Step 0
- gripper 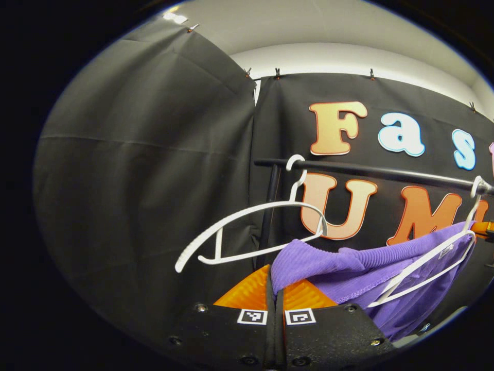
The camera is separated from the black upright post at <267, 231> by 319 mm.
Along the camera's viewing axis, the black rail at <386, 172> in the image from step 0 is 157 mm out.
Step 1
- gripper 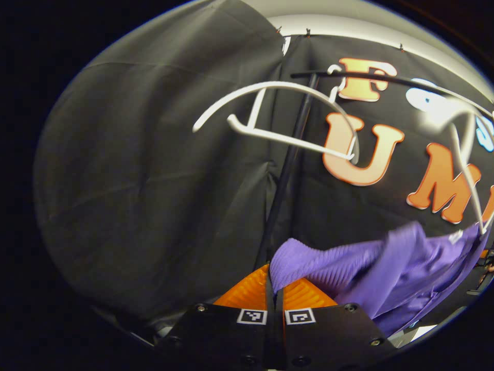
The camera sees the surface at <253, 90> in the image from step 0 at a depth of 889 mm.
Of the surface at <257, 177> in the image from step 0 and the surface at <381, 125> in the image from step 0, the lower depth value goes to the surface at <381, 125> in the image from step 0.
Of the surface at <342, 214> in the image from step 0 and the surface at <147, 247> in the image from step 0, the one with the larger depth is the surface at <342, 214> in the image from step 0.
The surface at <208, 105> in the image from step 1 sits 467 mm from the camera.
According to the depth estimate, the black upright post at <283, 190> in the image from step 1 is 327 mm from the camera.
